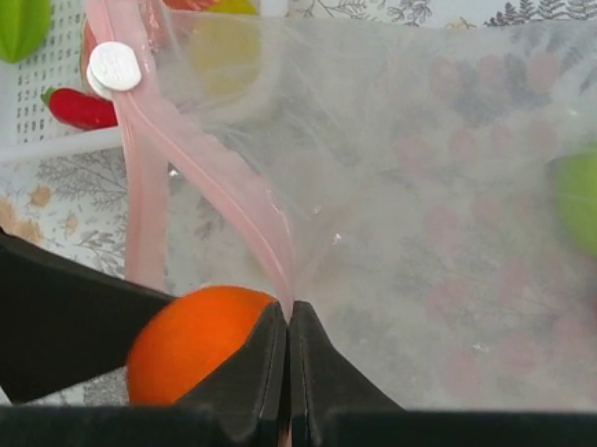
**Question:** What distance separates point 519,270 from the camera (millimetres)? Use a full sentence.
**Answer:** From the lens, point 519,270 is about 355 mm away.

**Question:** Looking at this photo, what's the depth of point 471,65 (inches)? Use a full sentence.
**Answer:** Relative to the camera, point 471,65 sits at a depth of 15 in.

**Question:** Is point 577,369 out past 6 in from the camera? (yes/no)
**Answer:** Yes.

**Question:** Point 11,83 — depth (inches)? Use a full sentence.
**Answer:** The range from the camera to point 11,83 is 20 in.

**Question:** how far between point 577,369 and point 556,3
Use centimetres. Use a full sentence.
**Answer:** Measured in 3D, the distance from point 577,369 to point 556,3 is 25 cm.

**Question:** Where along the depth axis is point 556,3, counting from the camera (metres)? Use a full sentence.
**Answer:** Point 556,3 sits 0.37 m from the camera.

